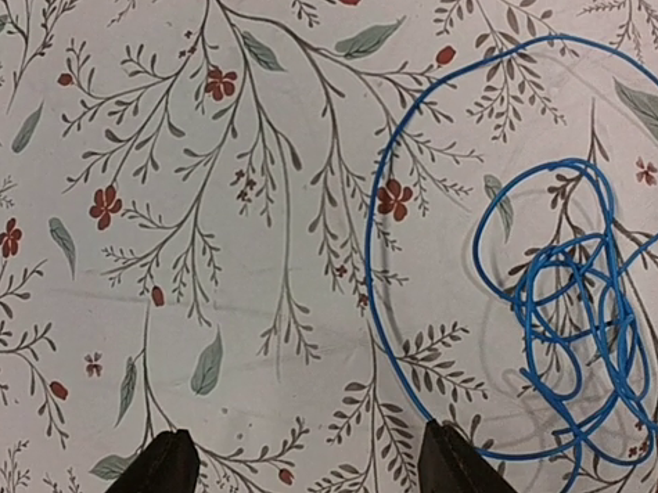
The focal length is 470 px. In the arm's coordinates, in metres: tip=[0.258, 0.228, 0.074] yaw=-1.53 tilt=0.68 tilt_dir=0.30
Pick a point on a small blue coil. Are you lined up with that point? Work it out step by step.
Small blue coil: at (608, 272)
Where the gripper would land if lowered straight down: (344, 395)
Offset right in the picture ≈ 0.100 m
Offset up in the picture ≈ 0.037 m
Picture right, in the arm's axes = (cos(yaw), sin(yaw)) = (cos(-1.53), sin(-1.53)) = (0.041, -0.999)
Picture up, in the arm's axes = (-sin(yaw), cos(yaw)) = (0.999, 0.041)
Move = offset right · picture right + offset up · picture up = 0.100 · (0.041, -0.999) + 0.037 · (0.999, 0.041) = (0.041, -0.098) m
New position = tip + move = (0.258, 0.228) + (0.041, -0.098) = (0.299, 0.130) m
Distance to move = √(0.041² + (-0.098)²) = 0.106 m
Lined up (within 0.02 m)? 0.106 ≥ 0.02, so no
